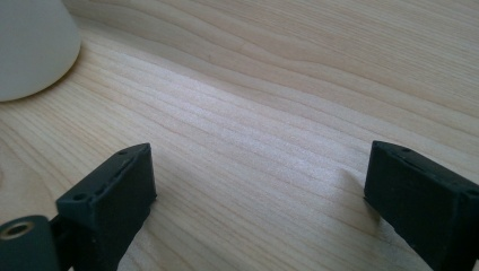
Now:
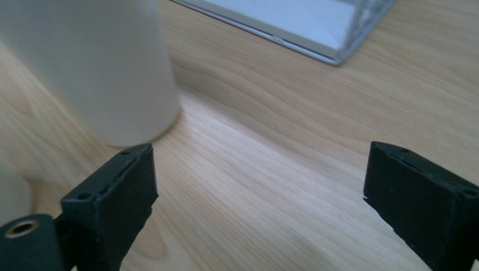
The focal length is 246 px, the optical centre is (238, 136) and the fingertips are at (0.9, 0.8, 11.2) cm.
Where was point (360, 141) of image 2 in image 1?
[313, 63]
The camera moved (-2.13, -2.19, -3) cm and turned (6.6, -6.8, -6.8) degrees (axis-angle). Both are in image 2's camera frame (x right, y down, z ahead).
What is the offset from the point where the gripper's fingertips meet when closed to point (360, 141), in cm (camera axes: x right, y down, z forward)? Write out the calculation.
In image 1: (313, 63)
Lens distortion: small
Without the rotation = (313, 63) rotated by (-6.6, 6.8, 6.8) degrees = (351, 102)
Shift in y = 102 - 141 = -39 px
Pixels from centre = 102 - 136 = -34 px
Depth = (focal length * move down - pixels from centre * move ahead) / shift = (246 * (-2.19) - (-34) * (-3)) / (-39) = (-538.74 - 102) / (-39) = -640.74 / (-39) = 16.4 cm
Right of the camera = (x - centre x) * depth / focal length = (360 - 238) * 16.4 / 246 = 8.1 cm
Down from the camera = (y - centre y) * depth / focal length = (141 - 136) * 16.4 / 246 = 0.3 cm
From the fingertips = (right, down, depth) - fingertips = (8.1, 0.3, 16.4) - (0.9, 0.8, 11.2) = (7.2, -0.5, 5.2) cm
If I closed now, would that point be between the fingertips? no
